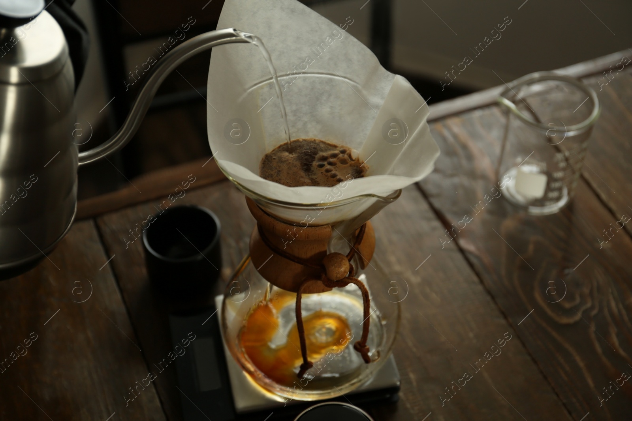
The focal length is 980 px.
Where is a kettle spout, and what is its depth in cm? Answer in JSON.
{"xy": [156, 83], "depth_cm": 65.7}
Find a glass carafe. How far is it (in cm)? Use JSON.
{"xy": [320, 307], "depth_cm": 79.4}
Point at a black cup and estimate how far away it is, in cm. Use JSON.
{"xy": [183, 251], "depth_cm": 85.9}
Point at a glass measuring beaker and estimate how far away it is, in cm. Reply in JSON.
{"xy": [545, 139], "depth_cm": 92.9}
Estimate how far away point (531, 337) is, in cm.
82.0
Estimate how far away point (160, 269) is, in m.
0.81
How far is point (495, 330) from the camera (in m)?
0.82
